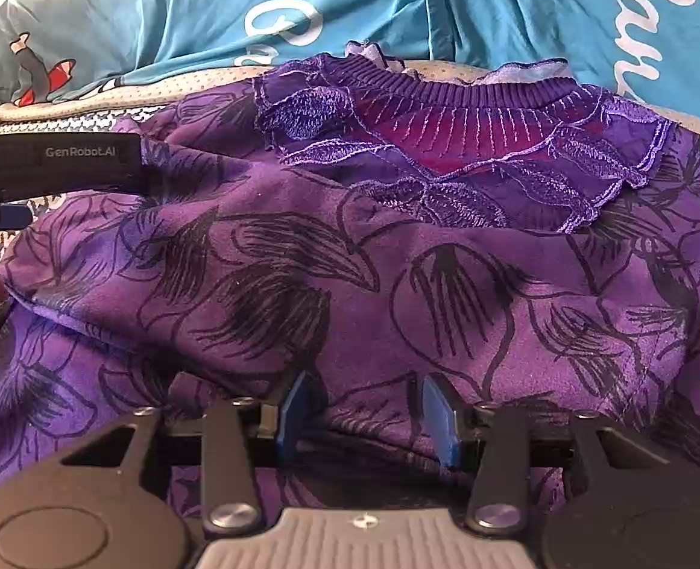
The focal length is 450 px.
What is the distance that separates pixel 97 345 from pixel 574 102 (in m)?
0.302

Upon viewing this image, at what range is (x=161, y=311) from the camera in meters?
0.179

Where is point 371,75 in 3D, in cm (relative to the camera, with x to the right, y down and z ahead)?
(1.4, -13.7, 27.3)

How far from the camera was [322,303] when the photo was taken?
0.584 ft

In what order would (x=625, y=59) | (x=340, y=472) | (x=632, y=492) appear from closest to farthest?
1. (x=632, y=492)
2. (x=340, y=472)
3. (x=625, y=59)

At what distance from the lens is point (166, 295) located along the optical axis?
0.183 m

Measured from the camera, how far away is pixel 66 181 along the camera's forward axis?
0.164 metres

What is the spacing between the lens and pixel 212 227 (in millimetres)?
203

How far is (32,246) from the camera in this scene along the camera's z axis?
222mm

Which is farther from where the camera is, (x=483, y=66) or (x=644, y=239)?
(x=483, y=66)

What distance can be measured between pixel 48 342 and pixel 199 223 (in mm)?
108

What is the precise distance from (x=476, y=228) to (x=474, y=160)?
58 mm

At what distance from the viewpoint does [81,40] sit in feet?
1.297

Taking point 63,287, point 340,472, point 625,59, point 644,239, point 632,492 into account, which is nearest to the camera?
point 632,492

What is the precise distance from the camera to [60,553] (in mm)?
44

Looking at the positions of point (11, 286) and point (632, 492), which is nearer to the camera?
point (632, 492)

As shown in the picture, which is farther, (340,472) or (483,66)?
(483,66)

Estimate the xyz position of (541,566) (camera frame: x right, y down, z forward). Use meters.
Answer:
(0.025, 0.037, 0.046)

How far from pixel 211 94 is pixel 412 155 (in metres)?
0.154

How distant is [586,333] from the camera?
16.0 cm

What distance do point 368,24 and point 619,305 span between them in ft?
0.893

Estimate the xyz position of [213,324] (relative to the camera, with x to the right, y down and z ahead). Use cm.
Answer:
(-5.3, 1.6, 17.1)

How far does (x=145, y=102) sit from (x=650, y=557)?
455 mm
